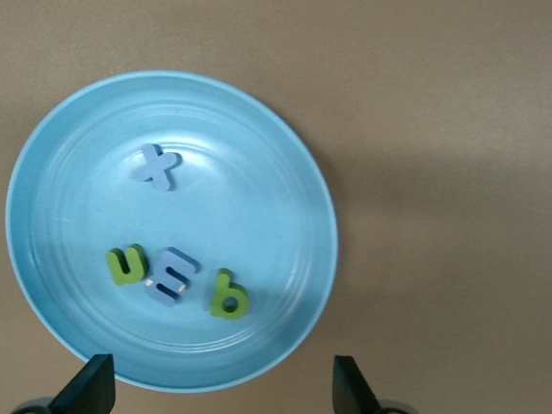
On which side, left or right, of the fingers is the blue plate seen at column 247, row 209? right
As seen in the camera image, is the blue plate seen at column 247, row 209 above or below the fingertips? above
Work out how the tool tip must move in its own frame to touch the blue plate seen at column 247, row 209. right by 1.0 cm / up by 7.2 cm / forward by 7.6 cm
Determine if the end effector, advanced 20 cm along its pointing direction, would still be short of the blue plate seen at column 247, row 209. nope
